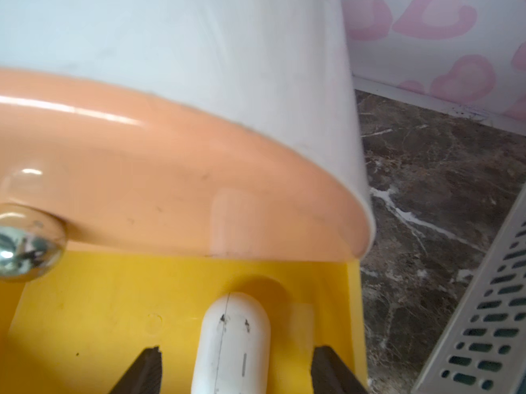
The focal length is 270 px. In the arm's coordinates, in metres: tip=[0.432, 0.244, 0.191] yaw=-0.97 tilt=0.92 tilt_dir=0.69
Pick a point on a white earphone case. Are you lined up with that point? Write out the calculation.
White earphone case: at (230, 365)
Where the gripper would land if lowered straight down: (244, 359)
Gap right in the picture ≈ -0.008 m
Gap up in the picture ≈ -0.003 m
Picture right, in the arm's axes = (cos(yaw), sin(yaw)) = (cos(-0.97), sin(-0.97)) = (0.565, -0.825)
Picture up, in the arm's axes = (-sin(yaw), cos(yaw)) = (0.825, 0.565)
Move = gap right · picture right + gap up · picture up = -0.008 · (0.565, -0.825) + (-0.003) · (0.825, 0.565) = (-0.007, 0.005) m
Goal = tip + move = (0.432, 0.244) + (-0.007, 0.005) = (0.425, 0.249) m
Distance to move = √((-0.007)² + 0.005²) = 0.009 m
Lined up (within 0.02 m)? 0.009 < 0.02, so yes
